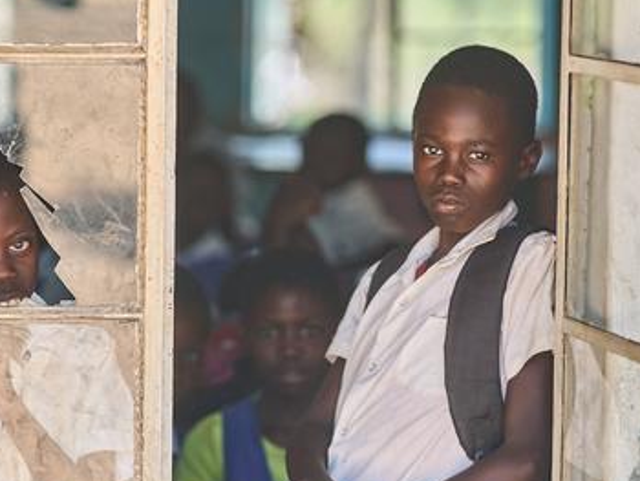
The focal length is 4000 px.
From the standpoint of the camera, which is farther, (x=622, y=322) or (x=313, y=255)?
(x=313, y=255)

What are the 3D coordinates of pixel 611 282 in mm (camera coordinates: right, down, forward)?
(470, 68, 6454)

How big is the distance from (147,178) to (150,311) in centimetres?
21

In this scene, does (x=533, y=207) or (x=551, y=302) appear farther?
(x=533, y=207)

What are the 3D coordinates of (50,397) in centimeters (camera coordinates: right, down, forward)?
(-44, 25, 644)

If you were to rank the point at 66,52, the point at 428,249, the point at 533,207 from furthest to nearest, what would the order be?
the point at 533,207 > the point at 428,249 > the point at 66,52

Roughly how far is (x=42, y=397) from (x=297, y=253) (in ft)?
10.9

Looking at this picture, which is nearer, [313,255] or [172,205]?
[172,205]

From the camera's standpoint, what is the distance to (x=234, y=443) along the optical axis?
8164 mm

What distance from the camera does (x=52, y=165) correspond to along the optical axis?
20.9 ft

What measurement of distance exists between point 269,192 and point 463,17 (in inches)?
43.7

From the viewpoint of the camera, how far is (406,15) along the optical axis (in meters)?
16.7

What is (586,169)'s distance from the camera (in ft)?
21.5

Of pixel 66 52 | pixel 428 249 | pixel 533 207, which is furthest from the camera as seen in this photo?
pixel 533 207

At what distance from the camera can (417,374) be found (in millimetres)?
7156

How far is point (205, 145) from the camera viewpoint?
15.6 m

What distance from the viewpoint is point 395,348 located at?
724 centimetres

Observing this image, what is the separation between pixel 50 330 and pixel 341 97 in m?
10.7

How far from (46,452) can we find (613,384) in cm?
92

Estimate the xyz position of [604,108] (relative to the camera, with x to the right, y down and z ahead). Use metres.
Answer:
(0.46, -0.21, 6.43)

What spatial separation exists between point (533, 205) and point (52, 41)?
4700 mm

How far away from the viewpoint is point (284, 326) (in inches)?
336

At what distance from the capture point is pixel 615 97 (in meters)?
6.37
